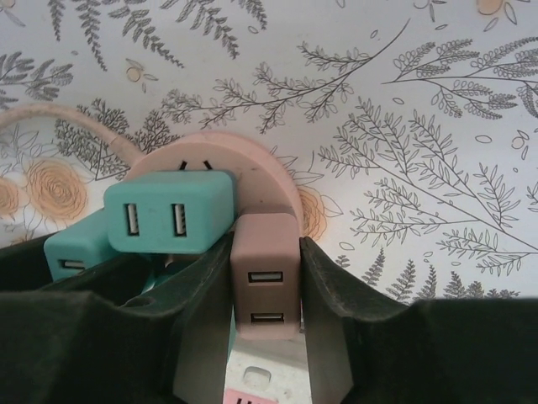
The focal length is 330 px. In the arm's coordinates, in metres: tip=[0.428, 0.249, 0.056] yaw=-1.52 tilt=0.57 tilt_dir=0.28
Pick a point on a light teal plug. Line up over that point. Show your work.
Light teal plug: pixel (163, 212)
Where the gripper would land: (266, 243)
Error right in the picture ≈ -0.032 m
Error up in the picture ≈ 0.025 m
Picture right, in the arm's axes = (cos(yaw), sin(yaw)) = (cos(-1.52), sin(-1.52)) = (0.051, -0.999)
Picture up, in the arm's axes = (-sin(yaw), cos(yaw)) = (0.999, 0.051)
Move = error right × picture right + error up × picture up = -0.032 × (0.051, -0.999) + 0.025 × (0.999, 0.051) = (0.023, 0.033) m
New position = tip + move = (0.428, 0.249) + (0.023, 0.033) = (0.451, 0.282) m
Distance to move = √(0.023² + 0.033²) = 0.040 m
Lined up before moving (within 0.02 m)? 0.040 ≥ 0.02, so no
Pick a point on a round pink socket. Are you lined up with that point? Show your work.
Round pink socket: pixel (264, 184)
Where the gripper would land: (266, 243)
Error right in the picture ≈ -0.003 m
Error up in the picture ≈ 0.023 m
Picture right, in the arm's axes = (cos(yaw), sin(yaw)) = (cos(-1.52), sin(-1.52)) = (0.051, -0.999)
Picture up, in the arm's axes = (-sin(yaw), cos(yaw)) = (0.999, 0.051)
Move = error right × picture right + error up × picture up = -0.003 × (0.051, -0.999) + 0.023 × (0.999, 0.051) = (0.023, 0.004) m
New position = tip + move = (0.428, 0.249) + (0.023, 0.004) = (0.451, 0.253) m
Distance to move = √(0.023² + 0.004²) = 0.023 m
Lined up (within 0.02 m)? 0.023 ≥ 0.02, so no
